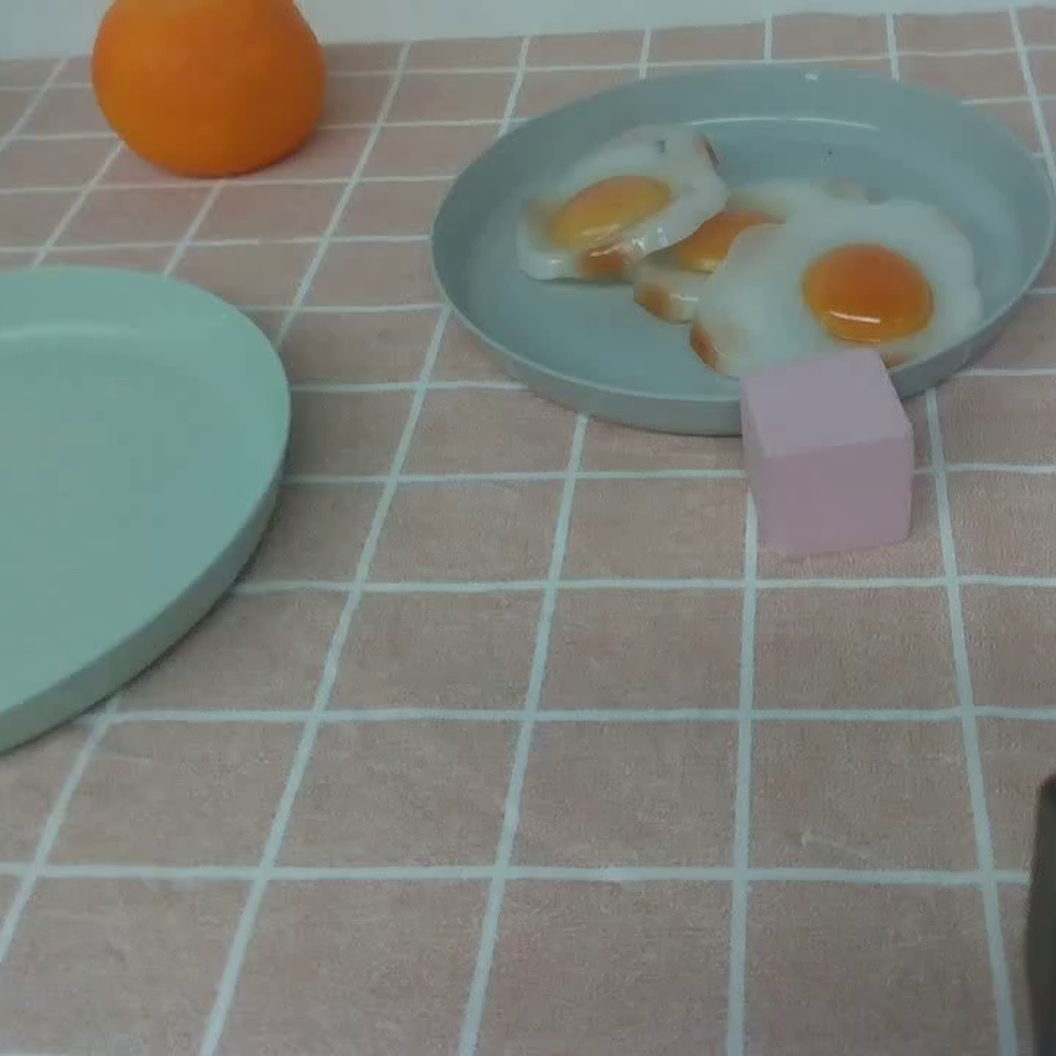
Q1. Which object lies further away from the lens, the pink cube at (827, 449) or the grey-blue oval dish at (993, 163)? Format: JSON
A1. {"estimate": "grey-blue oval dish"}

